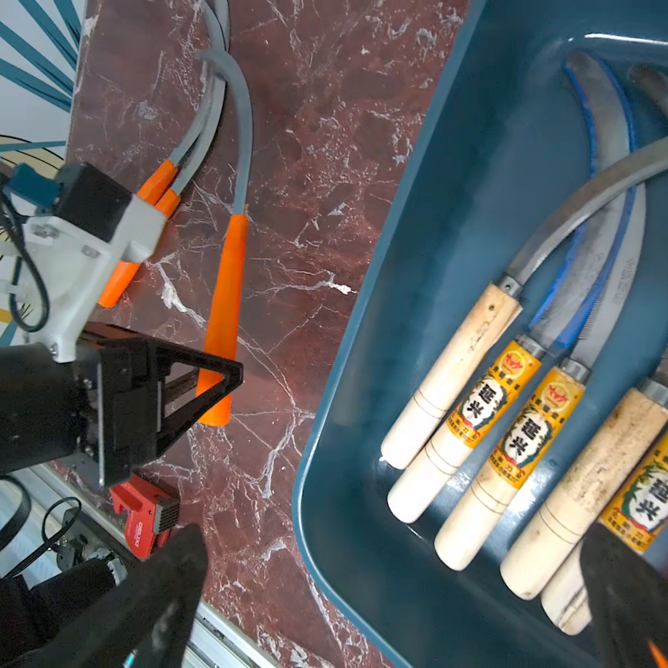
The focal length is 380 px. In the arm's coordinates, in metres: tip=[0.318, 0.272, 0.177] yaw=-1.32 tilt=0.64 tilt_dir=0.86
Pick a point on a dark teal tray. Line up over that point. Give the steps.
Dark teal tray: at (501, 151)
Going straight down, the gripper lands at: (485, 433)
Offset right in the picture ≈ 0.009 m
Offset up in the picture ≈ 0.162 m
Picture right, in the arm's axes = (cos(yaw), sin(yaw)) = (cos(-1.32), sin(-1.32)) = (0.248, -0.969)
Picture up, in the arm's axes = (-sin(yaw), cos(yaw)) = (0.969, 0.248)
Move = offset right × picture right + offset up × picture up = 0.009 × (0.248, -0.969) + 0.162 × (0.969, 0.248) = (0.159, 0.031) m
Goal = tip + move = (0.318, 0.272) + (0.159, 0.031) = (0.477, 0.303) m
Length of the move = √(0.159² + 0.031²) = 0.162 m
Lined up to begin with (within 0.02 m)? 0.162 ≥ 0.02, so no
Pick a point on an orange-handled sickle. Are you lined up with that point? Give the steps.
Orange-handled sickle: at (223, 323)
Going straight down, the gripper lands at: (485, 433)
Offset right in the picture ≈ -0.183 m
Offset up in the picture ≈ 0.063 m
Picture right, in the arm's axes = (cos(yaw), sin(yaw)) = (cos(-1.32), sin(-1.32)) = (0.248, -0.969)
Picture up, in the arm's axes = (-sin(yaw), cos(yaw)) = (0.969, 0.248)
Move = offset right × picture right + offset up × picture up = -0.183 × (0.248, -0.969) + 0.063 × (0.969, 0.248) = (0.016, 0.193) m
Goal = tip + move = (0.318, 0.272) + (0.016, 0.193) = (0.334, 0.465) m
Length of the move = √(0.016² + 0.193²) = 0.194 m
Lined up (within 0.02 m)? 0.194 ≥ 0.02, so no
